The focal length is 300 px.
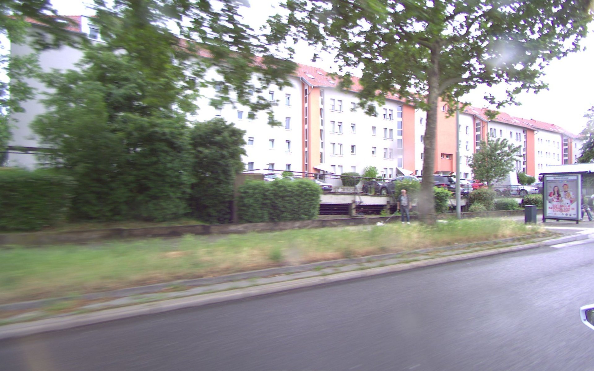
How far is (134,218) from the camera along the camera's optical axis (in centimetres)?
1066

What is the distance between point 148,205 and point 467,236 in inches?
379

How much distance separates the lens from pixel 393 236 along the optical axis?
7122 millimetres

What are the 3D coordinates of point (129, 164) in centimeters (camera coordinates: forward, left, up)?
(1061, 593, 76)

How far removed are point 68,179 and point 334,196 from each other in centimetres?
1068

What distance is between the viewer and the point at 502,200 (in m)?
21.7

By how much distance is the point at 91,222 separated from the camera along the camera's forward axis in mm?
9701

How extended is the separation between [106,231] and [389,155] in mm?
39360

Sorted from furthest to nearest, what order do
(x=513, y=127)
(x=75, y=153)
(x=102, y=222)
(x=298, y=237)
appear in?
1. (x=513, y=127)
2. (x=102, y=222)
3. (x=75, y=153)
4. (x=298, y=237)

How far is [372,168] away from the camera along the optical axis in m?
39.8

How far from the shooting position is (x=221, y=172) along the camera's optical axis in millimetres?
12004

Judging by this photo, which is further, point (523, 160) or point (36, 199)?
point (523, 160)

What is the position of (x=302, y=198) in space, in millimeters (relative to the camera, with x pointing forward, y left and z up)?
(12806, -126, -421)

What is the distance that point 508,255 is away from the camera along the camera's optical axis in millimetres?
6939

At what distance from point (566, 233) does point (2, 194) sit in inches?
648

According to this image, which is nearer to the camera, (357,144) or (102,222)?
(102,222)

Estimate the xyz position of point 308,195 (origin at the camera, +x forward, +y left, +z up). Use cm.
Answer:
(1292, -39, -31)

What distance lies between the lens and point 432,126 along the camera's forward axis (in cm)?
884

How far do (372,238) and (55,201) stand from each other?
883cm

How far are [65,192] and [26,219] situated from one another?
1.13 metres

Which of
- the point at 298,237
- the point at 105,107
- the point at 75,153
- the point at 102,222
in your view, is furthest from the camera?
the point at 105,107

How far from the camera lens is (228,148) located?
468 inches

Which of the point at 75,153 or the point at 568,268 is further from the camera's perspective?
the point at 75,153
